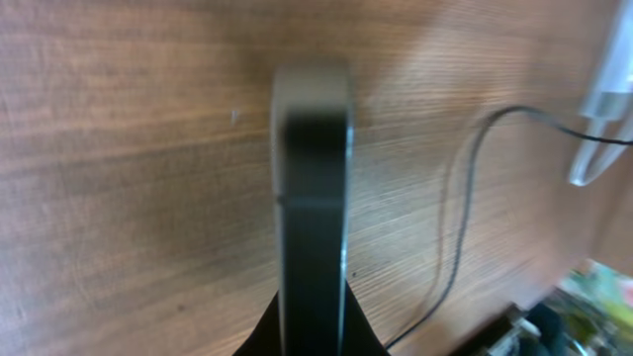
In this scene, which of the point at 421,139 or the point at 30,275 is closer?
the point at 30,275

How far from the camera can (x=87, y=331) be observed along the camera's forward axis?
0.469 ft

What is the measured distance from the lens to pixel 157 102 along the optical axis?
0.126 metres

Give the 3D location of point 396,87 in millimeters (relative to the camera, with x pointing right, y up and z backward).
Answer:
(48, 55, -193)

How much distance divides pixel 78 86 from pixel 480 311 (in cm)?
48.7

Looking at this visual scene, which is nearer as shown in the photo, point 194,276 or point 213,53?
point 213,53

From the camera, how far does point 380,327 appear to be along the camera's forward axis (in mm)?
291

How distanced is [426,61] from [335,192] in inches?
7.09

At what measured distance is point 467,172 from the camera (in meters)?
0.276

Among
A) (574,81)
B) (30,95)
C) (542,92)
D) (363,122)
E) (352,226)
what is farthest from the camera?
(574,81)

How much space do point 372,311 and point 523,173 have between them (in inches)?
8.77

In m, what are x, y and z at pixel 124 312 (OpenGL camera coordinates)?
(-0.091, -0.063, -0.149)

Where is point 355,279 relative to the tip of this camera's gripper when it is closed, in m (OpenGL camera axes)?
(0.030, -0.042, -0.146)

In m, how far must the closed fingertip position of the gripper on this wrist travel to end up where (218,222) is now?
0.082

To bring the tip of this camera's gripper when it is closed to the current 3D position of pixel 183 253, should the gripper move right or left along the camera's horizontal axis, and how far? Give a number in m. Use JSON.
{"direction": "left", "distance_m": 0.064}

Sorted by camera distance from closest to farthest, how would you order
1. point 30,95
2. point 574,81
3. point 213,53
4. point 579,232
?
point 30,95
point 213,53
point 574,81
point 579,232

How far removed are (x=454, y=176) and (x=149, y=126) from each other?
0.752ft

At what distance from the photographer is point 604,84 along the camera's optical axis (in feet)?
1.169

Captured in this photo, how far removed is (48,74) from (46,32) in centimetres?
1.3

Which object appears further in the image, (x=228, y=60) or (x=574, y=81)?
(x=574, y=81)

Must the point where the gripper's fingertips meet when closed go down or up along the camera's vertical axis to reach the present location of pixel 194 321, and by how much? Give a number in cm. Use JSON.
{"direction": "down", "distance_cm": 4.4}

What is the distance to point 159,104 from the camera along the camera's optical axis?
0.127m

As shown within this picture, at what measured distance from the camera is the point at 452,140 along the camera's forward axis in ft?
0.807

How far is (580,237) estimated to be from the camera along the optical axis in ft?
1.934

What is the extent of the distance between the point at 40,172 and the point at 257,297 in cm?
12.5

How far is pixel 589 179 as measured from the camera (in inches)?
18.88

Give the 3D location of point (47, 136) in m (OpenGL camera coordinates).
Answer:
(-0.094, 0.015, -0.111)
